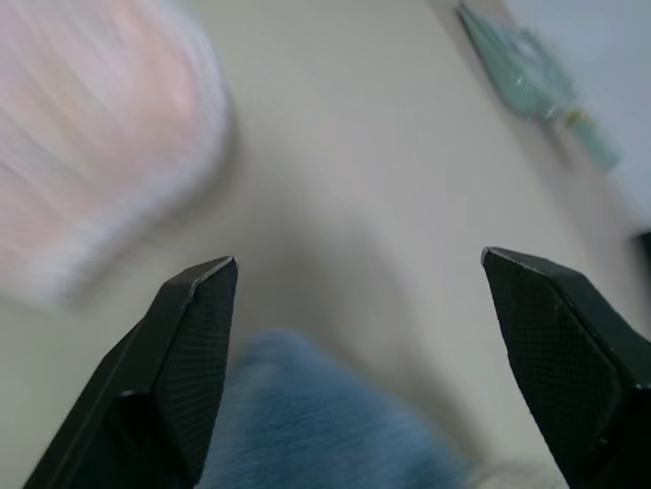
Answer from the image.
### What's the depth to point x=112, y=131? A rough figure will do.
Roughly 13 cm from the viewpoint.

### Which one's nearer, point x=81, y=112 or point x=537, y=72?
Going with point x=81, y=112.

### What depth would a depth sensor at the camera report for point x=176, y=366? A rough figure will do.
Estimated at 6 cm.

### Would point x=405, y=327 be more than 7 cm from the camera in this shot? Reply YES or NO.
YES

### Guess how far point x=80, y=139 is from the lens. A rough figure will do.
That's 13 cm.

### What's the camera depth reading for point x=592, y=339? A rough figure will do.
About 6 cm.

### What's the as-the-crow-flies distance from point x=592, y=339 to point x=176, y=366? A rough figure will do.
About 7 cm apart.

